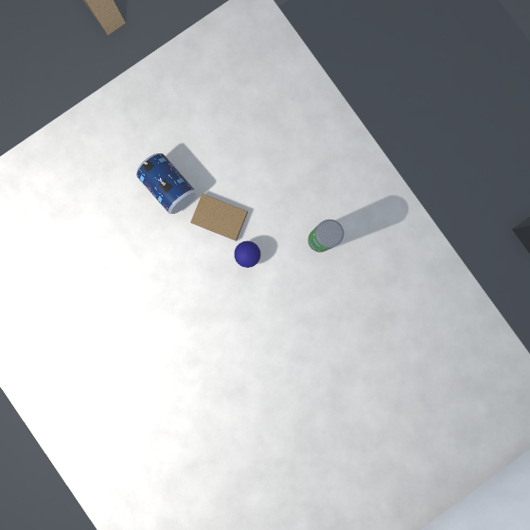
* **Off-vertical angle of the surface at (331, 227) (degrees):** 89
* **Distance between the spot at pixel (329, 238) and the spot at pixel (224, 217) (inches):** 10
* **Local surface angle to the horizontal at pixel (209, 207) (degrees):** 0
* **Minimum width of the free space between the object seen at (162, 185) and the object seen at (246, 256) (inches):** 6
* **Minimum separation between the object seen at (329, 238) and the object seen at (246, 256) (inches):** 4
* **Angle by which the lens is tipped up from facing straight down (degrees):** 2
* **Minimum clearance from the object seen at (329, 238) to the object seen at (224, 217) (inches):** 6
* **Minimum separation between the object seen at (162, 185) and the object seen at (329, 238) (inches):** 10
